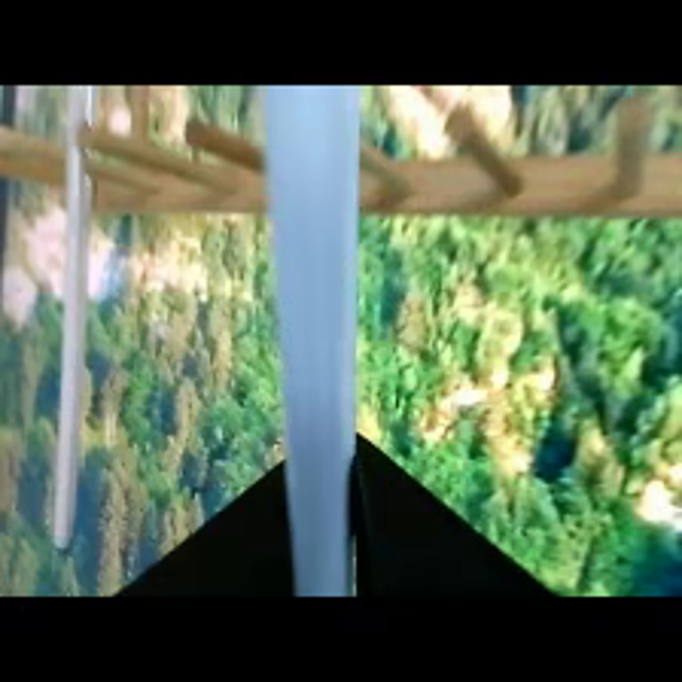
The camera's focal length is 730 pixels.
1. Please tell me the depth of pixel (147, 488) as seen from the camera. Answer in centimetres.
33.6
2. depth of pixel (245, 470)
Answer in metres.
0.314
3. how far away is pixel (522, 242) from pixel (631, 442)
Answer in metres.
0.080
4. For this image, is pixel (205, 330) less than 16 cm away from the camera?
no
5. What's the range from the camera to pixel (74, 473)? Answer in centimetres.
35.4
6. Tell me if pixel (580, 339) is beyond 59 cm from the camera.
no
